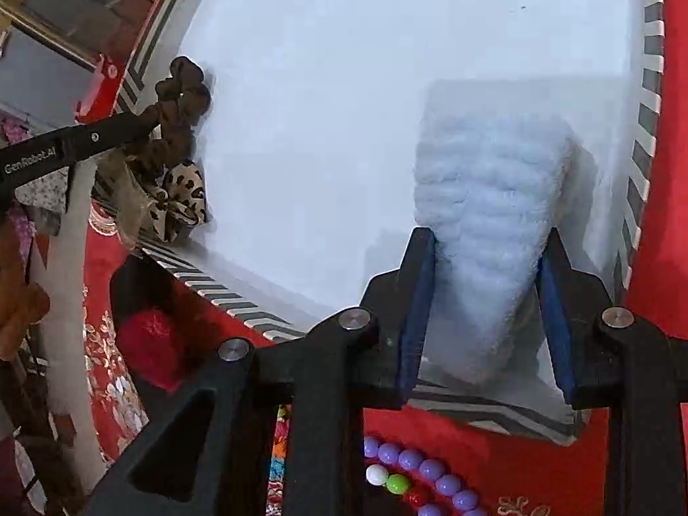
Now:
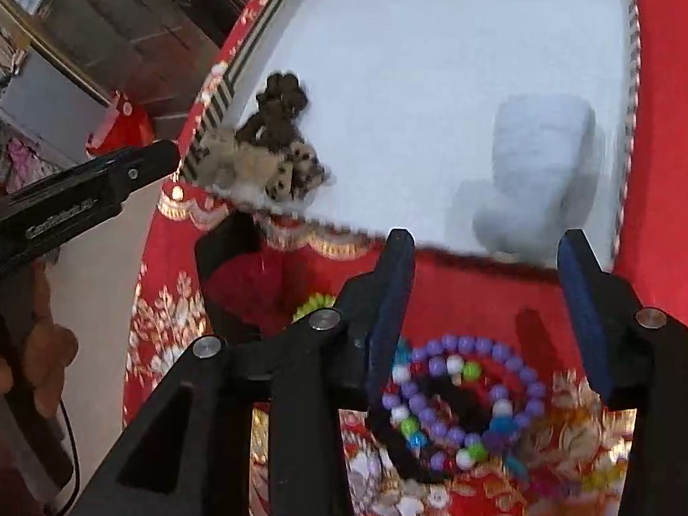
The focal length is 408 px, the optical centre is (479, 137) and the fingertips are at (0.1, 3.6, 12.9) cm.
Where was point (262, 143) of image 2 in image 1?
[144, 163]
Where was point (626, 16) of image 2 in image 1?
out of view
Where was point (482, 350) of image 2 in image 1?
[411, 465]
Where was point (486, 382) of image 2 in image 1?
[415, 499]
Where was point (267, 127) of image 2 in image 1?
[162, 135]
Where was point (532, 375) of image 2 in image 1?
[470, 500]
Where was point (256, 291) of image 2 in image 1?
[161, 357]
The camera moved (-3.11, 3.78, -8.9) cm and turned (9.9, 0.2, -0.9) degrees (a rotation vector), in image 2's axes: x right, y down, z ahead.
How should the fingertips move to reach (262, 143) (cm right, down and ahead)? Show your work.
In image 1: (144, 163)
Lens distortion: too large to triangulate
Estimated depth ≈ 27.2 cm
Right of the camera ≈ -16.2 cm
Down from the camera ≈ 0.4 cm
From the fingertips = (right, down, depth) − fingertips = (-16.2, 0.4, 27.2) − (0.1, 3.6, 12.9) = (-16.3, -3.2, 14.3) cm
If I closed now, would that point be between the fingertips? no
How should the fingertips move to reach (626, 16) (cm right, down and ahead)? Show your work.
In image 1: out of view, so can't triangulate
Estimated depth ≈ 24.8 cm
Right of the camera ≈ 9.6 cm
Down from the camera ≈ -8.0 cm
From the fingertips = (right, down, depth) − fingertips = (9.6, -8.0, 24.8) − (0.1, 3.6, 12.9) = (9.5, -11.6, 11.9) cm
If I closed now, would that point be between the fingertips? no
